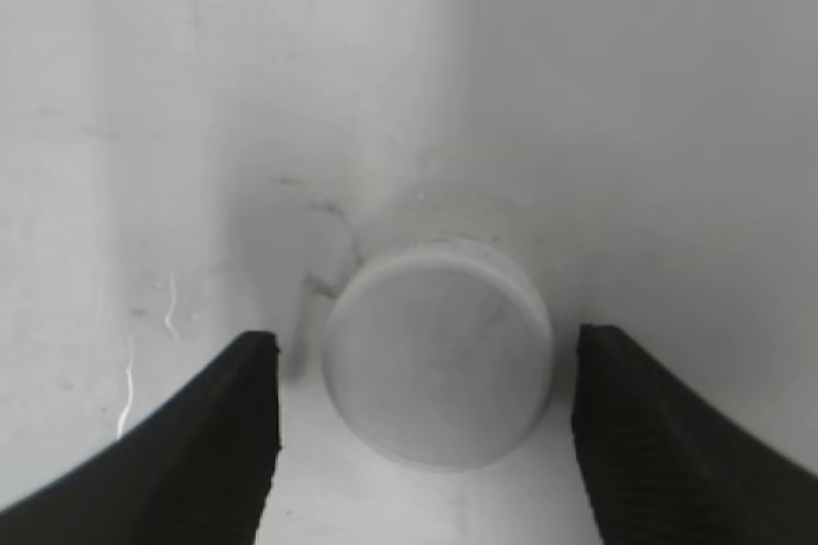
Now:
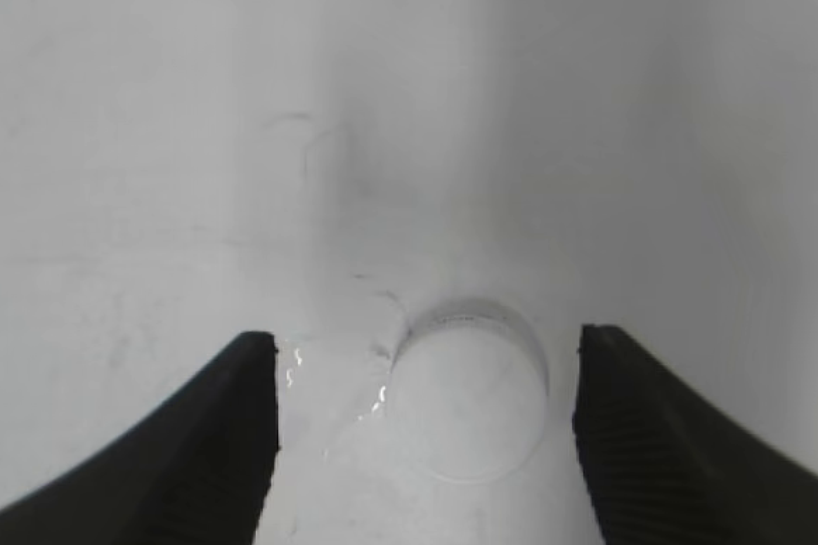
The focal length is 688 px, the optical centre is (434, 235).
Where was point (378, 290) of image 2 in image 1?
[313, 199]
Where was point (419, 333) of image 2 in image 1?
[373, 262]
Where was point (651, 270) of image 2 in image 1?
[710, 168]
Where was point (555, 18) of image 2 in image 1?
out of view
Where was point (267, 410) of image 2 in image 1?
on the gripper
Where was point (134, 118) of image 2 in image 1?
out of view
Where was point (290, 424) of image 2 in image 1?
hidden
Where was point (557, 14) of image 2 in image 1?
out of view
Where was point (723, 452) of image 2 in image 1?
on the gripper
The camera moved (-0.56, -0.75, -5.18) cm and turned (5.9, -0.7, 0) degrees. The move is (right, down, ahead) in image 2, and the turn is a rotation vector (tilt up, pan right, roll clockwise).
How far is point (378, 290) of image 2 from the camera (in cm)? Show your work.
Same point in image 1: (313, 199)
Lens distortion: small
With the camera's turn undone = (313, 199) rotated by (-5.9, 0.7, 0) degrees = (322, 270)
Disparity in x = 322 − 378 = -56 px
Pixels from centre = 322 − 434 = -112 px
Depth = (focal length × move right − pixels from centre × move ahead) / disparity = (688 × (-0.56) − (-112) × (-5.18)) / (-56) = (-385.28 − 580.16) / (-56) = -965.44 / (-56) = 17.2 cm
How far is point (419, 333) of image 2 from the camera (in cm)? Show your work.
Same point in image 1: (373, 262)
Lens distortion: small
With the camera's turn undone = (373, 262) rotated by (-5.9, 0.7, 0) degrees = (381, 333)
Disparity in x = 381 − 419 = -38 px
Pixels from centre = 381 − 434 = -53 px
Depth = (focal length × move right − pixels from centre × move ahead) / disparity = (688 × (-0.56) − (-53) × (-5.18)) / (-38) = (-385.28 − 274.54) / (-38) = -659.82 / (-38) = 17.4 cm
